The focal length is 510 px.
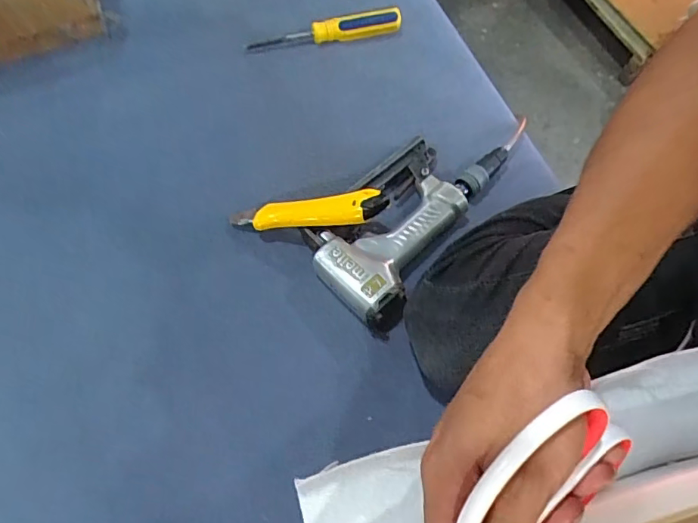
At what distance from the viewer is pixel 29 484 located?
1.502 ft

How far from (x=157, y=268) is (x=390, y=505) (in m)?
0.343

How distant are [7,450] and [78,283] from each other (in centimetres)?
16.4

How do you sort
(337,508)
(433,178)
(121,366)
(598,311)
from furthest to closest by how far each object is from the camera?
(433,178)
(121,366)
(337,508)
(598,311)

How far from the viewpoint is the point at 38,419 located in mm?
480

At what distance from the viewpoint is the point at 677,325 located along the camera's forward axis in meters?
0.384

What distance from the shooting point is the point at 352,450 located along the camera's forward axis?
1.507 ft

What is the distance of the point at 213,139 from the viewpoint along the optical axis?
574 millimetres

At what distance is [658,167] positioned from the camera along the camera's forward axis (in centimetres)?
25.0

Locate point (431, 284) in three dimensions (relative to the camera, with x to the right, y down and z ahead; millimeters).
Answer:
(70, 20, 431)

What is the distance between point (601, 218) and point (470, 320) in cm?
16.6

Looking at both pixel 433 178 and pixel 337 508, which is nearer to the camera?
pixel 337 508

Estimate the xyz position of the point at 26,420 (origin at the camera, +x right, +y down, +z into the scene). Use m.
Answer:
(-0.305, 0.151, 0.479)

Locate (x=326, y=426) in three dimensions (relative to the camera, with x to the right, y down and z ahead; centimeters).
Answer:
(-2.1, 15.3, 47.0)

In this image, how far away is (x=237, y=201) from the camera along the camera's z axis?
55.5 cm

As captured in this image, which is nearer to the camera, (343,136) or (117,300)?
(117,300)

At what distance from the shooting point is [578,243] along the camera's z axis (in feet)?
0.797

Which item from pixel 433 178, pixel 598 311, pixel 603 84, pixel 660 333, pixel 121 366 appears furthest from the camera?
pixel 603 84

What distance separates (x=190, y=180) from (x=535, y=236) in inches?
14.44

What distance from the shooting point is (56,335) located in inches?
19.60

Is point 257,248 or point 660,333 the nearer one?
point 660,333

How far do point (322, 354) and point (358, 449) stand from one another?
0.096 metres

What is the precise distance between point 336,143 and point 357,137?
2.6cm
